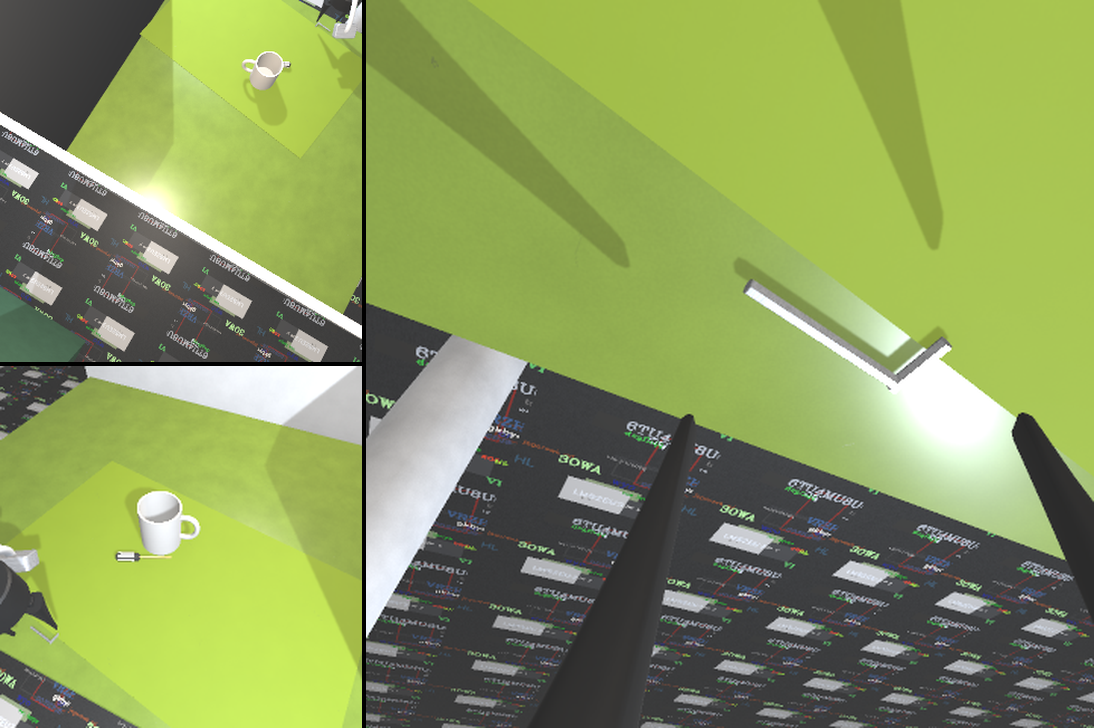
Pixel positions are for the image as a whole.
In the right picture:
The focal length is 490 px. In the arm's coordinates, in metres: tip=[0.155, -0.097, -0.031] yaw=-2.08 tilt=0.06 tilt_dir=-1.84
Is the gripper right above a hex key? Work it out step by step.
Hex key: at (843, 344)
Going straight down, the gripper lands at: (839, 352)
Error right in the image ~ 0.001 m
Error up in the image ~ 0.002 m
Image right, in the arm's axes = (cos(yaw), sin(yaw)) = (cos(-2.08), sin(-2.08)) = (-0.487, -0.873)
Image up, in the arm's axes = (-sin(yaw), cos(yaw)) = (0.873, -0.487)
Move = error right * image right + error up * image up = 0.001 * (-0.487, -0.873) + 0.002 * (0.873, -0.487) = (0.001, -0.002) m
Target = tip + move = (0.155, -0.097) + (0.001, -0.002) = (0.156, -0.099) m
Length of the move = sqrt(0.001**2 + (-0.002)**2) = 0.002 m
Lined up (within 0.02 m)? 0.002 < 0.02, so yes
